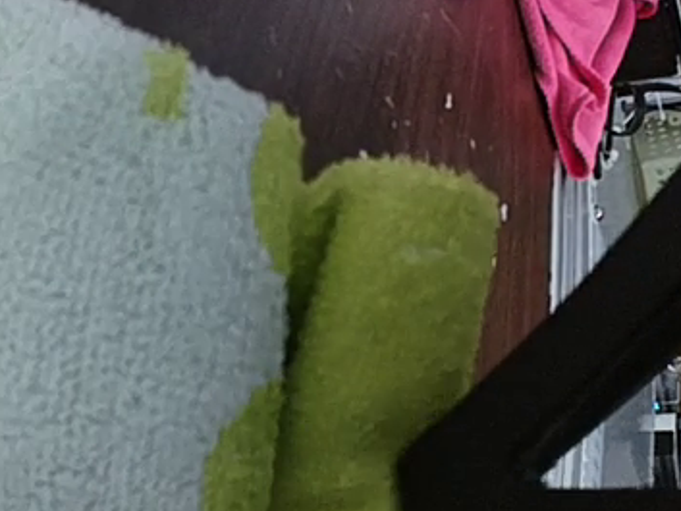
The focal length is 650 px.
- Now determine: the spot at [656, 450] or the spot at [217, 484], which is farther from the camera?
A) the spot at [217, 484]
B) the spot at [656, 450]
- B
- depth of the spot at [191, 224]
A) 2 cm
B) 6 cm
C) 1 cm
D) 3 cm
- B
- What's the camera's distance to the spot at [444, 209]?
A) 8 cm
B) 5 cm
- A
